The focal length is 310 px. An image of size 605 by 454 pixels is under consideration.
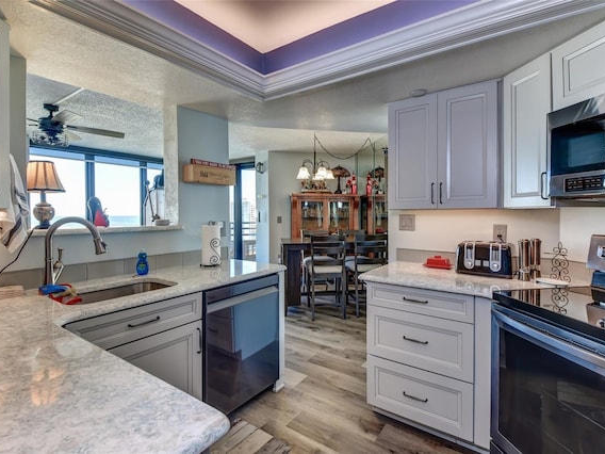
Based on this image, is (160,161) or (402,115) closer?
(402,115)

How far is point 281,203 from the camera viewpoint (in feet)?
18.6

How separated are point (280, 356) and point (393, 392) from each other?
82 cm

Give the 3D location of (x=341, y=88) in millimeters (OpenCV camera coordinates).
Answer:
(275, -970, 2199)

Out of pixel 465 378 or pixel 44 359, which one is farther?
pixel 465 378

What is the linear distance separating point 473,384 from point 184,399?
5.10ft

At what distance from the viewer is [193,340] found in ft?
5.55

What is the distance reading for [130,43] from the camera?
163 centimetres

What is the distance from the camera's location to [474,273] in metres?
1.95

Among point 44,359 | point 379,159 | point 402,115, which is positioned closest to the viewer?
point 44,359

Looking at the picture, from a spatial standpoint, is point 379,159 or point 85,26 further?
point 379,159

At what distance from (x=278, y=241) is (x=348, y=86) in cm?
376

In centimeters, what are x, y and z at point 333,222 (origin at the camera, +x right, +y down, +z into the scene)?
(56, -9, 552)

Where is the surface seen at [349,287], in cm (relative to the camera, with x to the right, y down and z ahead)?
(75, 95, 492)

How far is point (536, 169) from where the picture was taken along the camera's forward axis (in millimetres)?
1715

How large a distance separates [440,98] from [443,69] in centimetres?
32

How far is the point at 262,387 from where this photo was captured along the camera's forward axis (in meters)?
2.13

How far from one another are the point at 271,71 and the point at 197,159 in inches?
36.2

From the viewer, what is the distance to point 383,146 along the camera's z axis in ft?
17.3

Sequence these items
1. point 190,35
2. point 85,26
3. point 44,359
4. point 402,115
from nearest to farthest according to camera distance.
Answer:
point 44,359 → point 85,26 → point 190,35 → point 402,115

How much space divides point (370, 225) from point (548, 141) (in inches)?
155

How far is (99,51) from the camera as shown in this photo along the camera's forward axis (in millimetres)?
1720

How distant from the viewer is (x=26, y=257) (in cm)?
171
